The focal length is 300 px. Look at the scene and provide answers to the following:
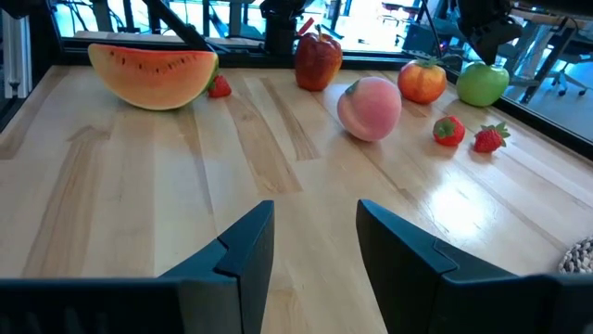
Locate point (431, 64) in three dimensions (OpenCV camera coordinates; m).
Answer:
(0.225, -0.171, 0.506)

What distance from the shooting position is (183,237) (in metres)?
0.23

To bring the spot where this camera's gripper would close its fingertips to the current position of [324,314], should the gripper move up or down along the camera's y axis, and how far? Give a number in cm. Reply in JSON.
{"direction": "down", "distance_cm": 7.8}

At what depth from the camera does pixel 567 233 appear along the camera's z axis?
299mm

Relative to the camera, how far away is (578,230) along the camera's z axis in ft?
1.00

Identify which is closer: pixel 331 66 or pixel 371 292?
pixel 371 292

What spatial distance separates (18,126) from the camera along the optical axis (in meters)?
0.31

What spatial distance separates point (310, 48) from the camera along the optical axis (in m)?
0.46

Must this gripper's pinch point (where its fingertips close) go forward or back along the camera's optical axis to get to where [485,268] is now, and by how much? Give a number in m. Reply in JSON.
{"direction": "back", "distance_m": 0.046}

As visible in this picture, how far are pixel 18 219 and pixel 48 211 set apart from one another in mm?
18

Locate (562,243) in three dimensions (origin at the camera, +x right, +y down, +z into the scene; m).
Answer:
(0.252, 0.072, 0.286)

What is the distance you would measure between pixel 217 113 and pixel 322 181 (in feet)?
0.58

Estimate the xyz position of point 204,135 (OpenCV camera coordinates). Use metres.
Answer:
(-0.105, -0.036, 0.349)

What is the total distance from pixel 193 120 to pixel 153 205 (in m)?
0.15

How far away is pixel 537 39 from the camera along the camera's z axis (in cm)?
289.7

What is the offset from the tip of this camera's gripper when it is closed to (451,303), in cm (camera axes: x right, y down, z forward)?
(1.9, 0.7, -5.2)

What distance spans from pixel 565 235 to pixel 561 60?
13.664 feet

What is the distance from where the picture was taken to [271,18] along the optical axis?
0.52 meters

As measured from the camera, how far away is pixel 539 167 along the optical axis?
1.311ft

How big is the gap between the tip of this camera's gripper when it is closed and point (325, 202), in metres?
0.18

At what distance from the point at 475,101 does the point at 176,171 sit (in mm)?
506

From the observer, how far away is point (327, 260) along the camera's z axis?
234 millimetres

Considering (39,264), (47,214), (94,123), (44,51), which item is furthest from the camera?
(44,51)

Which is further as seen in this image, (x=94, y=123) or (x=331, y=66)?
(x=331, y=66)

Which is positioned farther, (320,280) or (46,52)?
(46,52)

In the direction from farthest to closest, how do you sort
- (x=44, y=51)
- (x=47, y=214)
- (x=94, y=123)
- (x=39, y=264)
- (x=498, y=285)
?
1. (x=44, y=51)
2. (x=94, y=123)
3. (x=47, y=214)
4. (x=39, y=264)
5. (x=498, y=285)

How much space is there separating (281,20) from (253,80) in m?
0.12
